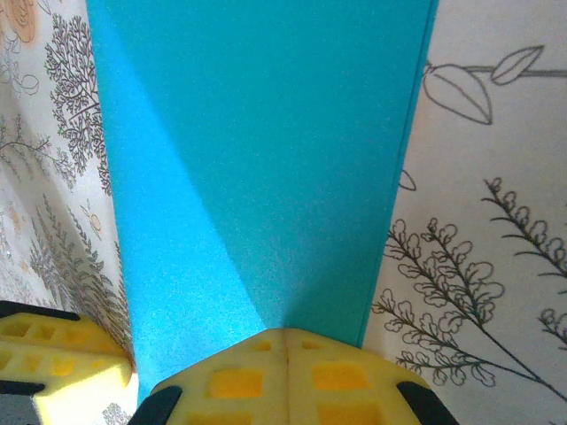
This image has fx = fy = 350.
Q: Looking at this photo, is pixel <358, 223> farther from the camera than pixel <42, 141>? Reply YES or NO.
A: NO
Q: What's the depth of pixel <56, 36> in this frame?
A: 11.9 centimeters
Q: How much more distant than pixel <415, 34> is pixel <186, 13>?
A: 2.6 centimeters
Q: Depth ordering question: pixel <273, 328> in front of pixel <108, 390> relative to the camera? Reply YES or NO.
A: YES
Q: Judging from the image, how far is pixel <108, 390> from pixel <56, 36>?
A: 14.9 centimeters
